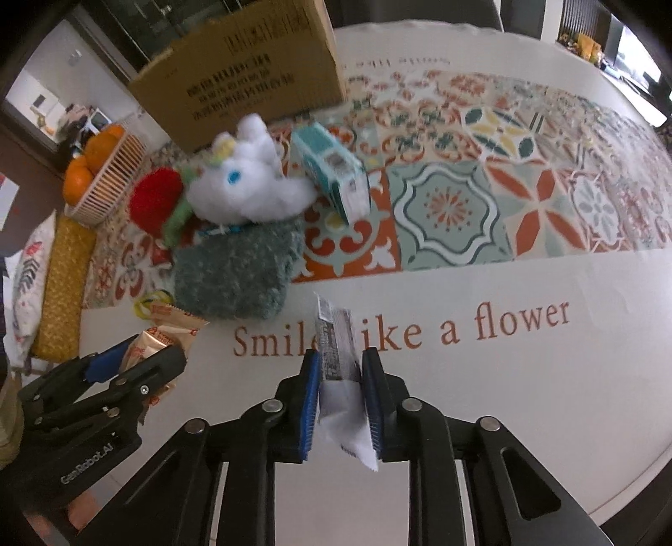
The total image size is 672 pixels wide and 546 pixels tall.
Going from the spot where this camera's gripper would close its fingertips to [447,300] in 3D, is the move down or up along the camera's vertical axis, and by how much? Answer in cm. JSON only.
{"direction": "up", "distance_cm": 2.8}

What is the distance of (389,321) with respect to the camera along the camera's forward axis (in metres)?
0.177

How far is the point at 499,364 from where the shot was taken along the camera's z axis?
152 millimetres

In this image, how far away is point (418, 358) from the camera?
16.7 centimetres

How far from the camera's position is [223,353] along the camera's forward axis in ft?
0.649

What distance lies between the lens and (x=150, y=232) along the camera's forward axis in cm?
22.6

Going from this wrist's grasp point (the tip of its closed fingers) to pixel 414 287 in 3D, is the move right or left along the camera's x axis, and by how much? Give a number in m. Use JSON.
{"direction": "right", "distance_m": 0.052}

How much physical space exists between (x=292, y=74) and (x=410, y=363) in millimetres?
293

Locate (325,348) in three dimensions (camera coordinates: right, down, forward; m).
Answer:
(-0.007, 0.028, 0.120)

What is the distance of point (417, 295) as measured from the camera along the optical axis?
0.584ft

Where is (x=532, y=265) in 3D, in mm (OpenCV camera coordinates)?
(152, -19, 163)

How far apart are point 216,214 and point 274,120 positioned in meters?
0.165

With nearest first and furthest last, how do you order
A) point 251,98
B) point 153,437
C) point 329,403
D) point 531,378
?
point 329,403, point 531,378, point 153,437, point 251,98

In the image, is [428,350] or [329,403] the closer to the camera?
[329,403]

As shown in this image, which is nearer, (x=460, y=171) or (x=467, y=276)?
(x=467, y=276)

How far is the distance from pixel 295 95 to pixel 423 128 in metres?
0.145

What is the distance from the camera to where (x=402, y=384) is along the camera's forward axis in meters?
0.093

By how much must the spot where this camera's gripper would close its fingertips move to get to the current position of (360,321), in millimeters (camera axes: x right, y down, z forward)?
(13, -13, 53)

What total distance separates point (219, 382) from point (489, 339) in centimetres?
21.3

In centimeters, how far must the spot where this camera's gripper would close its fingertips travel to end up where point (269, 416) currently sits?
6.2

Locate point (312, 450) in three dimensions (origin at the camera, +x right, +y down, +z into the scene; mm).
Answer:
(-20, 119, 163)

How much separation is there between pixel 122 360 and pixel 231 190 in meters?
0.142

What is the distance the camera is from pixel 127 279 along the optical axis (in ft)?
0.842

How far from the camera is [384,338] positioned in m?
0.175

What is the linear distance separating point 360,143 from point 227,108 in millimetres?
168

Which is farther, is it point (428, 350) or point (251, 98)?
point (251, 98)

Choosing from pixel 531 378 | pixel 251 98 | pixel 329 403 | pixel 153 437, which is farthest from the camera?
pixel 251 98
